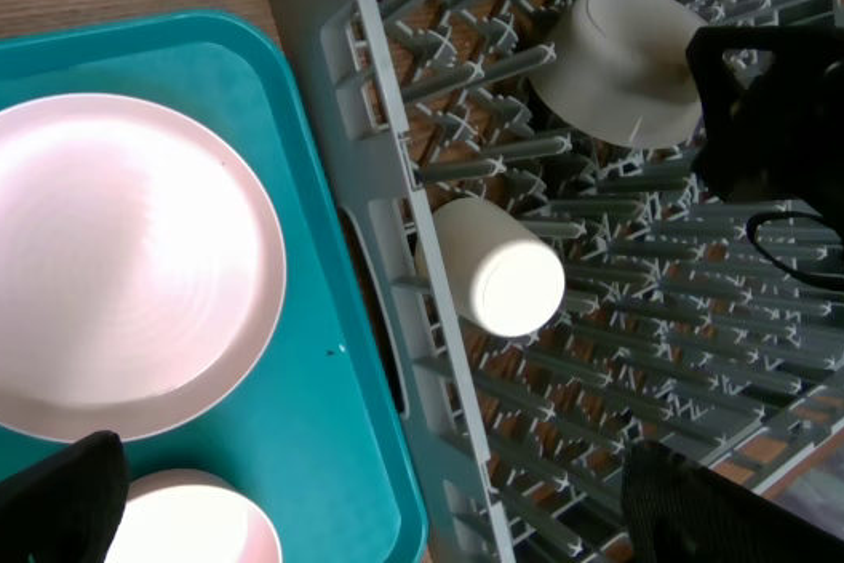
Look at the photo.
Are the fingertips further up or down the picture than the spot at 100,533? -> up
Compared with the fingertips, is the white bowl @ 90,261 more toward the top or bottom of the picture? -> top
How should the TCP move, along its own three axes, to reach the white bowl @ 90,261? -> 15.8 centimetres to the left / 4.6 centimetres down / 18.9 centimetres forward
